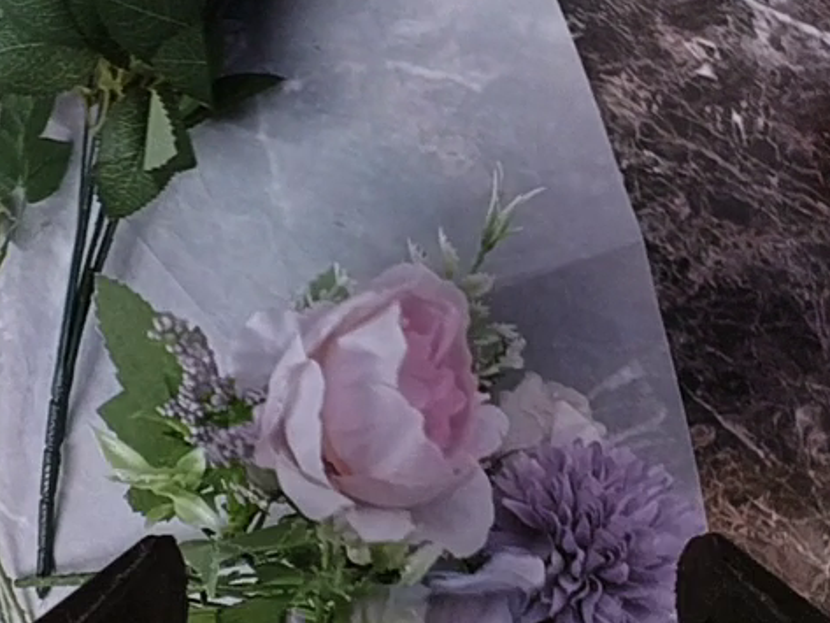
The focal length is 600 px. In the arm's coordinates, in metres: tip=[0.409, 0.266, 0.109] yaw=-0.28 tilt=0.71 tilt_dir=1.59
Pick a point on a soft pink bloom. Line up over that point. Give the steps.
Soft pink bloom: pixel (378, 425)
Spot straight below the gripper: (455, 554)
Gap right in the image ≈ -0.012 m
Gap up in the image ≈ 0.027 m
Image right, in the arm's axes = (cos(yaw), sin(yaw)) = (cos(-0.28), sin(-0.28)) = (0.961, -0.276)
Image up, in the arm's axes = (-sin(yaw), cos(yaw)) = (0.276, 0.961)
Move = gap right × image right + gap up × image up = -0.012 × (0.961, -0.276) + 0.027 × (0.276, 0.961) = (-0.004, 0.029) m
Goal = tip + move = (0.409, 0.266) + (-0.004, 0.029) = (0.405, 0.295) m
Length of the move = √((-0.004)² + 0.029²) = 0.029 m
Lined up before the move (within 0.02 m)? 0.029 ≥ 0.02, so no
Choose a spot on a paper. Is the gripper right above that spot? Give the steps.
Paper: pixel (432, 69)
Spot straight below the gripper: (455, 554)
Gap right in the image ≈ -0.024 m
Gap up in the image ≈ 0.154 m
Image right, in the arm's axes = (cos(yaw), sin(yaw)) = (cos(-0.28), sin(-0.28)) = (0.961, -0.276)
Image up, in the arm's axes = (-sin(yaw), cos(yaw)) = (0.276, 0.961)
Move = gap right × image right + gap up × image up = -0.024 × (0.961, -0.276) + 0.154 × (0.276, 0.961) = (0.019, 0.155) m
Goal = tip + move = (0.409, 0.266) + (0.019, 0.155) = (0.428, 0.421) m
Length of the move = √(0.019² + 0.155²) = 0.156 m
Lined up (within 0.02 m)? 0.156 ≥ 0.02, so no
